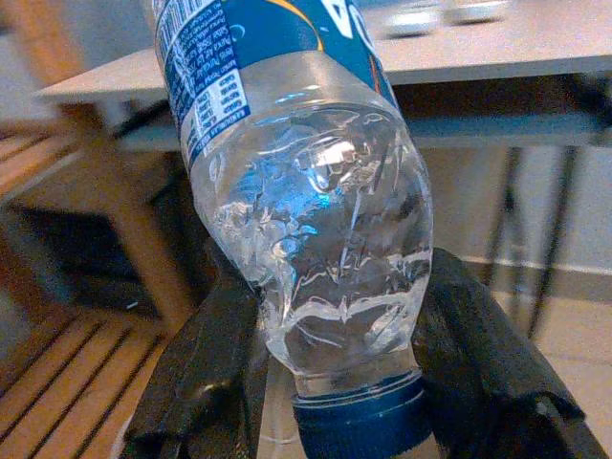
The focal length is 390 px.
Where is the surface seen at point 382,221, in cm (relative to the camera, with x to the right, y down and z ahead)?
(1.4, -0.1, 7.6)

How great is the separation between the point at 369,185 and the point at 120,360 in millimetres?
829

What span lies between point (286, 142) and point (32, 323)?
1029mm

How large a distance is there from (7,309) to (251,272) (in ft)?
3.31

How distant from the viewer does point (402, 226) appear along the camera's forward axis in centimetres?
7.6

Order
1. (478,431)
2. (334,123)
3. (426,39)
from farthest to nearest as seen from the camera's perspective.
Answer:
(426,39), (334,123), (478,431)

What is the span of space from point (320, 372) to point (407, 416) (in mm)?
18

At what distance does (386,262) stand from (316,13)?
0.06m

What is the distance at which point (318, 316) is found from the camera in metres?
0.07

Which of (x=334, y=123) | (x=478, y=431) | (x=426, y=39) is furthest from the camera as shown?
(x=426, y=39)

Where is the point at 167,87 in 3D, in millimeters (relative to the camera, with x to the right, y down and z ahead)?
(-37, -37, 103)

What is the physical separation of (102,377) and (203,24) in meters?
0.81

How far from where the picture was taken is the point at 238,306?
0.07 metres

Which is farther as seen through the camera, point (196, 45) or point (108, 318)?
point (108, 318)

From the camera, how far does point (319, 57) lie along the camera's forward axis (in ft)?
0.29

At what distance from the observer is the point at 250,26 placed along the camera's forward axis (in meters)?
0.09

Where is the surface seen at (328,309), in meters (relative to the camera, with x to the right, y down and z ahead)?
(0.004, 0.015, 0.074)

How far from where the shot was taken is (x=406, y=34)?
1.352 feet

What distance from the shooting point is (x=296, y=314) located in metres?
0.07

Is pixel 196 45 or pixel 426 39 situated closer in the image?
pixel 196 45

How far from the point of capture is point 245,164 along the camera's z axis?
8.4cm

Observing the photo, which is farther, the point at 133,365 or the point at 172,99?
the point at 133,365

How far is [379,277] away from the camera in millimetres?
74
